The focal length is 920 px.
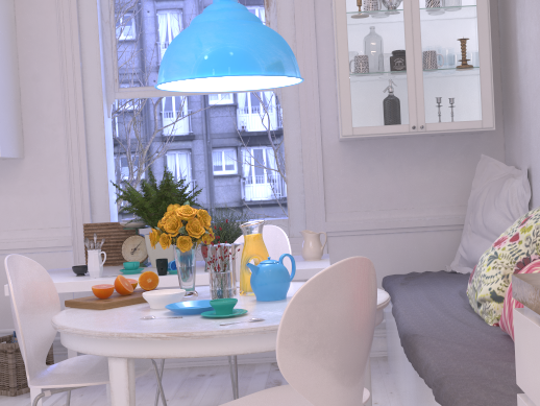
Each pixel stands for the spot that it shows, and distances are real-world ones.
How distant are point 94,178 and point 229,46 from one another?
2304 millimetres

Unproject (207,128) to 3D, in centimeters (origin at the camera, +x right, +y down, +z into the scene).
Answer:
(-57, -69, 866)

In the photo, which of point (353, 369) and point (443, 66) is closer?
point (353, 369)

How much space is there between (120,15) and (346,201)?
171 centimetres

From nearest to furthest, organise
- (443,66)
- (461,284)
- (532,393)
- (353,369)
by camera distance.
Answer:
(532,393)
(353,369)
(461,284)
(443,66)

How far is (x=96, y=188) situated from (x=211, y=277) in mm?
2360

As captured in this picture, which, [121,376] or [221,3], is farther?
[221,3]

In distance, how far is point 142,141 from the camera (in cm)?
870

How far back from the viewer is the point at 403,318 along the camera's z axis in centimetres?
353

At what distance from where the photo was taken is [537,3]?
426 centimetres

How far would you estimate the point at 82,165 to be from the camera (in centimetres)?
535

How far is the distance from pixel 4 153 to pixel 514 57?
9.07 ft

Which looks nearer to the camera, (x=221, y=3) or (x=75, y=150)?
(x=221, y=3)

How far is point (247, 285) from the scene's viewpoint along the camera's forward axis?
3343mm

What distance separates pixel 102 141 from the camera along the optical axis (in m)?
5.38

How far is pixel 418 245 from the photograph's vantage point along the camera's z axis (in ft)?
17.2

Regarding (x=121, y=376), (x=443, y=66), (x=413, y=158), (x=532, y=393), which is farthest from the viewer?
(x=413, y=158)

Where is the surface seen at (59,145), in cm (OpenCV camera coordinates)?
(-119, -33, 535)

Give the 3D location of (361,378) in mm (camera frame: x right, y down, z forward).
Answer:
(234, 448, 2354)

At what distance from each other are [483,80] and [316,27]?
1.02 meters

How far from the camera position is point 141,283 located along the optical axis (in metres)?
3.47

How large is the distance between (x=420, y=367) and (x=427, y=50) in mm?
2401

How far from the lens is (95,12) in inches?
211
